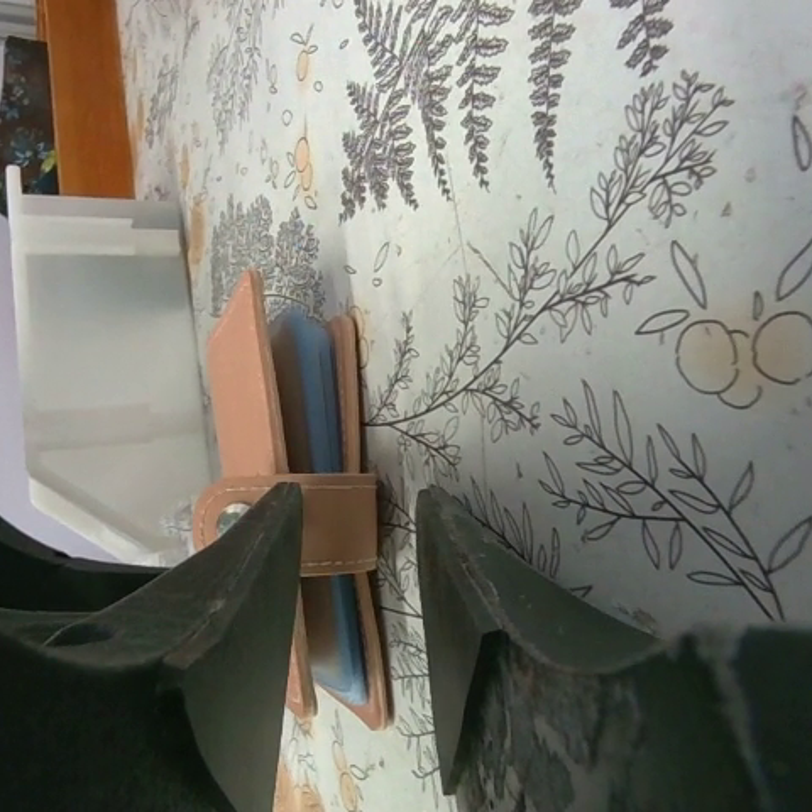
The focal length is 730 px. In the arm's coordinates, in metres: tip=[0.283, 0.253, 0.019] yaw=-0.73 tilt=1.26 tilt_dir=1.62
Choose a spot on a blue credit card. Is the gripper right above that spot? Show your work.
Blue credit card: pixel (327, 592)
Going straight down, the gripper lands at: (428, 495)
Gap right in the picture ≈ -0.022 m
Gap up in the picture ≈ -0.028 m
Picture right, in the arm's axes = (cos(yaw), sin(yaw)) = (cos(-0.73), sin(-0.73)) = (0.745, -0.667)
Picture up, in the arm's axes = (-sin(yaw), cos(yaw)) = (0.667, 0.745)
Move = gap right × picture right + gap up × picture up = -0.022 × (0.745, -0.667) + (-0.028) × (0.667, 0.745) = (-0.035, -0.006) m
Goal = tip + move = (0.283, 0.253) + (-0.035, -0.006) = (0.248, 0.247) m
Length of the move = √((-0.035)² + (-0.006)²) = 0.036 m
Lined up (within 0.02 m)? 0.036 ≥ 0.02, so no
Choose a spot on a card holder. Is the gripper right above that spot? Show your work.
Card holder: pixel (337, 515)
Going straight down, the gripper lands at: (428, 495)
Gap right in the picture ≈ -0.011 m
Gap up in the picture ≈ -0.006 m
Picture right, in the arm's axes = (cos(yaw), sin(yaw)) = (cos(-0.73), sin(-0.73)) = (0.745, -0.667)
Picture up, in the arm's axes = (-sin(yaw), cos(yaw)) = (0.667, 0.745)
Move = gap right × picture right + gap up × picture up = -0.011 × (0.745, -0.667) + (-0.006) × (0.667, 0.745) = (-0.012, 0.003) m
Goal = tip + move = (0.283, 0.253) + (-0.012, 0.003) = (0.271, 0.256) m
Length of the move = √((-0.012)² + 0.003²) = 0.012 m
Lined up (within 0.02 m)? 0.012 < 0.02, so yes
